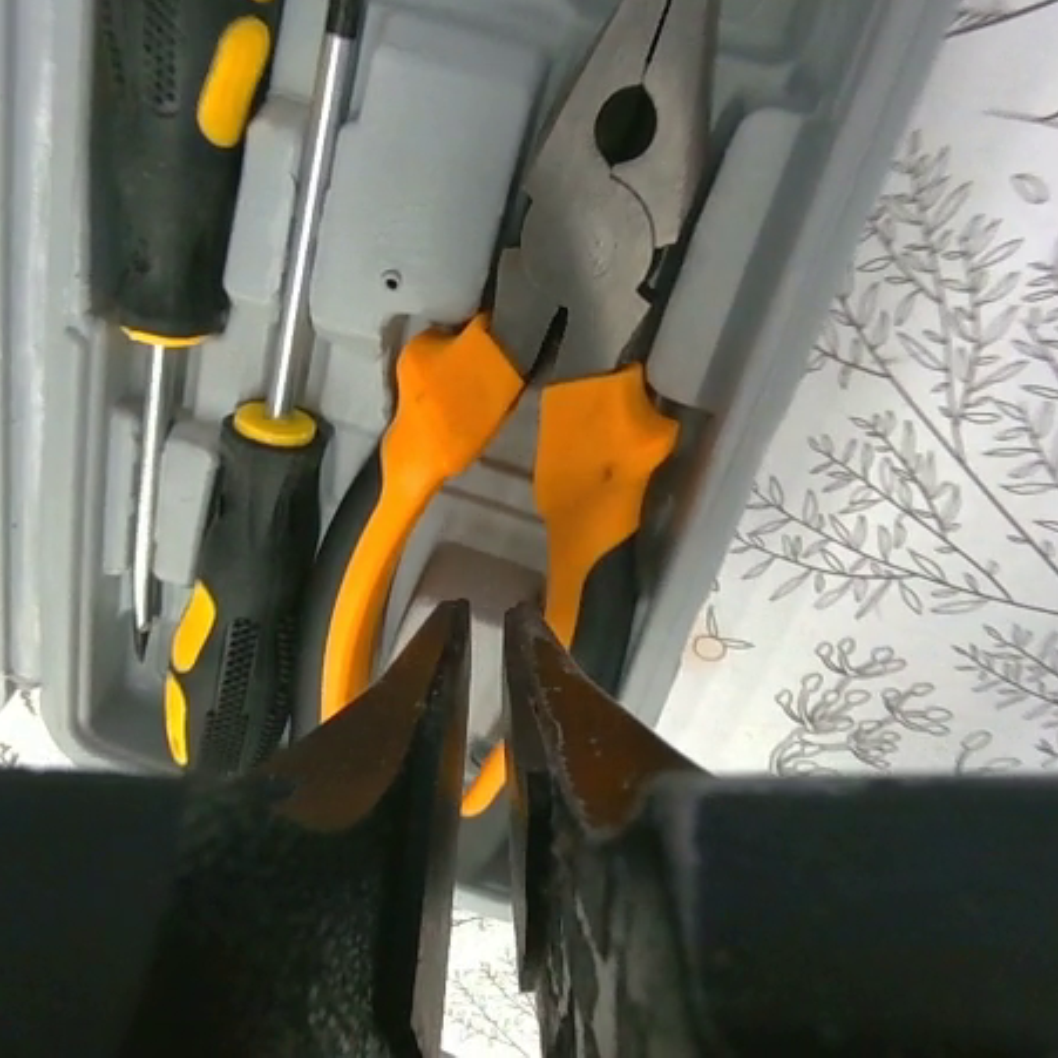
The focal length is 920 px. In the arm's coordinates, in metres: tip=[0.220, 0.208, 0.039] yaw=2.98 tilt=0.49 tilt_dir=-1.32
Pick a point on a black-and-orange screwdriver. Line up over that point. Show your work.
Black-and-orange screwdriver: pixel (186, 1)
Spot straight below the gripper: (512, 558)
Offset right in the picture ≈ -0.044 m
Offset up in the picture ≈ 0.090 m
Picture right, in the arm's axes = (cos(yaw), sin(yaw)) = (cos(2.98), sin(2.98)) = (-0.987, 0.161)
Picture up, in the arm's axes = (-sin(yaw), cos(yaw)) = (-0.161, -0.987)
Move = offset right * picture right + offset up * picture up = -0.044 * (-0.987, 0.161) + 0.090 * (-0.161, -0.987) = (0.029, -0.096) m
Goal = tip + move = (0.220, 0.208) + (0.029, -0.096) = (0.249, 0.112) m
Length of the move = sqrt(0.029^2 + (-0.096)^2) = 0.100 m
Already lined up (within 0.02 m)? 0.100 >= 0.02, so no
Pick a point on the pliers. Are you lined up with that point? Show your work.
Pliers: pixel (613, 177)
Spot straight below the gripper: (512, 558)
Offset right in the picture ≈ 0.015 m
Offset up in the picture ≈ 0.067 m
Picture right, in the arm's axes = (cos(yaw), sin(yaw)) = (cos(2.98), sin(2.98)) = (-0.987, 0.161)
Picture up, in the arm's axes = (-sin(yaw), cos(yaw)) = (-0.161, -0.987)
Move = offset right * picture right + offset up * picture up = 0.015 * (-0.987, 0.161) + 0.067 * (-0.161, -0.987) = (-0.026, -0.064) m
Goal = tip + move = (0.220, 0.208) + (-0.026, -0.064) = (0.194, 0.144) m
Length of the move = sqrt((-0.026)^2 + (-0.064)^2) = 0.069 m
Lined up (within 0.02 m)? 0.069 >= 0.02, so no
